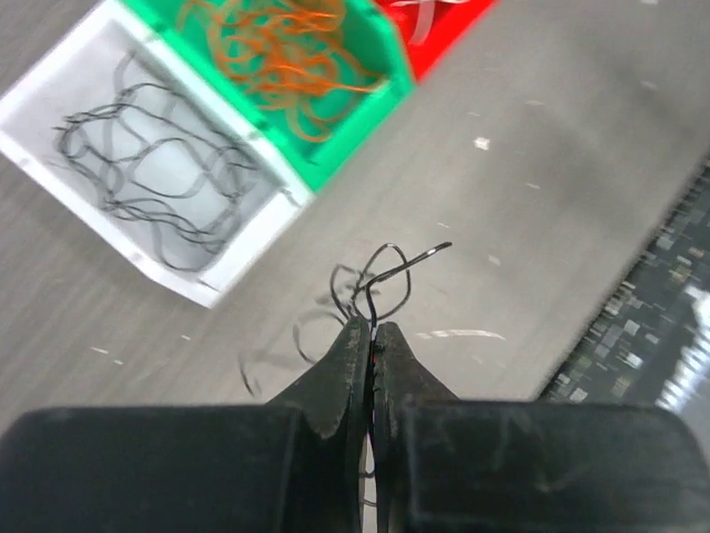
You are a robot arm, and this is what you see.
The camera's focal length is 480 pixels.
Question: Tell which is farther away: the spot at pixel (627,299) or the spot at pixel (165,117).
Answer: The spot at pixel (627,299).

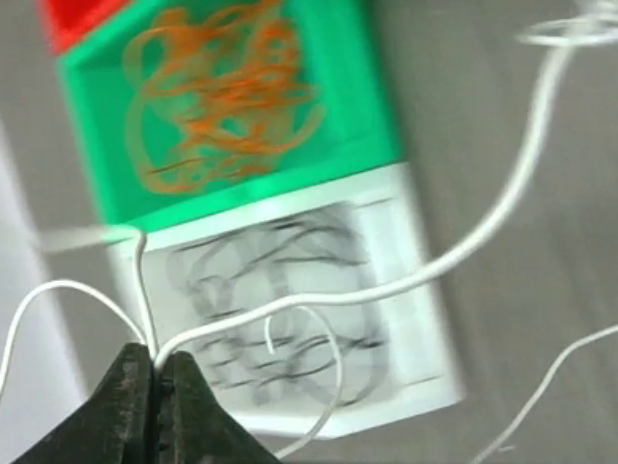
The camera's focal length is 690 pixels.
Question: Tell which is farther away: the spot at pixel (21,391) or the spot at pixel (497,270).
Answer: The spot at pixel (21,391).

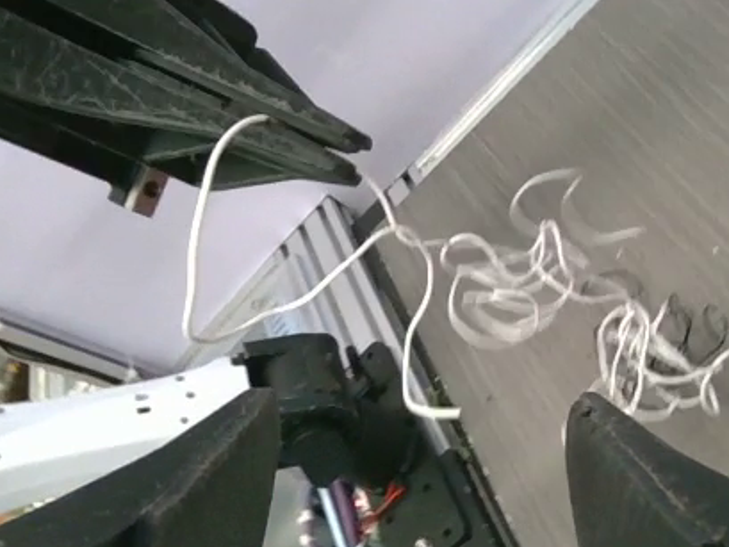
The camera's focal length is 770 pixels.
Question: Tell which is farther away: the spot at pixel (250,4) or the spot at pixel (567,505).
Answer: The spot at pixel (250,4).

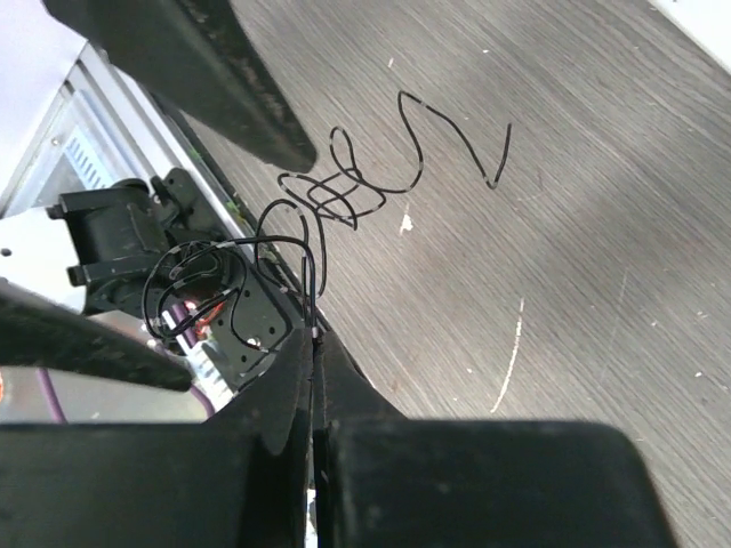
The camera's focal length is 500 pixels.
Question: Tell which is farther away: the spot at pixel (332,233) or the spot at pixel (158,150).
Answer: The spot at pixel (158,150).

